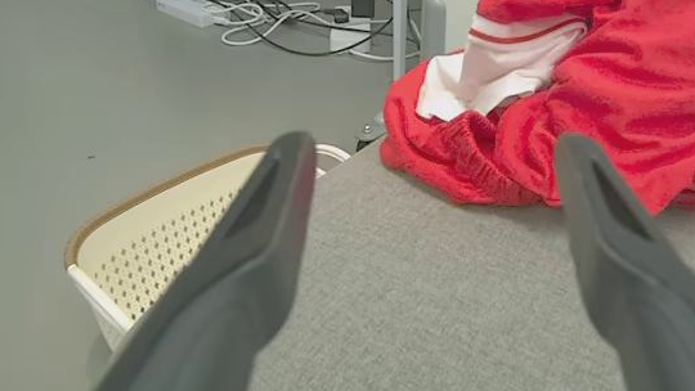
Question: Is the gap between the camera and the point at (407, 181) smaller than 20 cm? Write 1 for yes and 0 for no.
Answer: 0

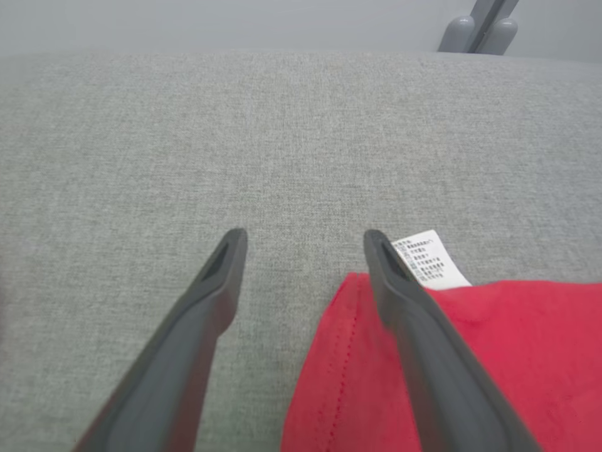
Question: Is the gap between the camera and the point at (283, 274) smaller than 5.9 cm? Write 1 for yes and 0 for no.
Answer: 0

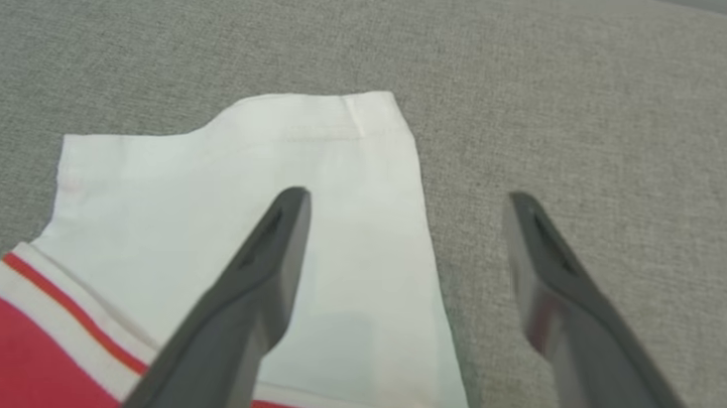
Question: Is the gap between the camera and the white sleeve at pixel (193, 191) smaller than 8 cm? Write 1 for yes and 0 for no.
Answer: 0

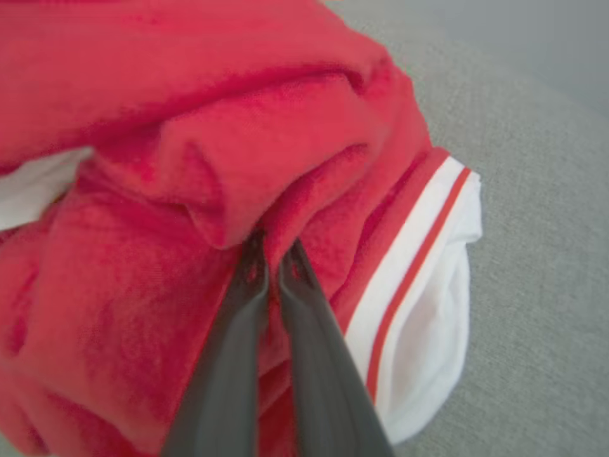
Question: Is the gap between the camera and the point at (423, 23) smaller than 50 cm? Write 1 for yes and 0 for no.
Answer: 1

